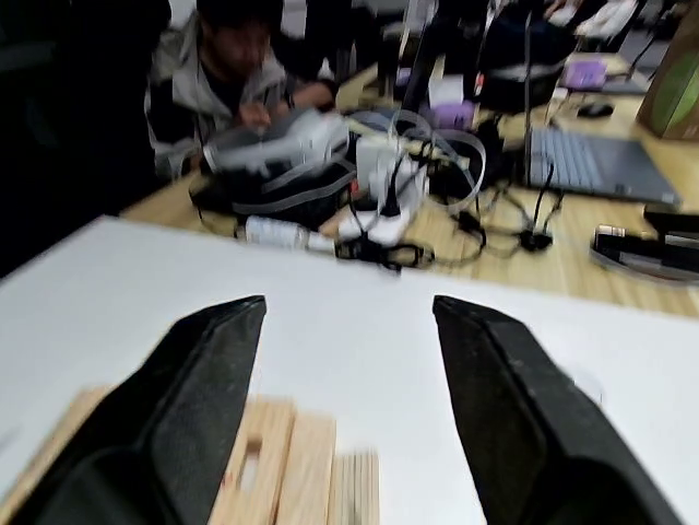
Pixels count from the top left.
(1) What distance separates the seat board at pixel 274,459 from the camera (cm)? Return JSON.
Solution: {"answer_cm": 24.9}
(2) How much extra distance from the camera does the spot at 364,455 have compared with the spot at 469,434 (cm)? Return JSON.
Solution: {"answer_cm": 17.9}
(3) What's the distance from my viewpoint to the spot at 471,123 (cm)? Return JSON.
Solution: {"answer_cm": 93.5}
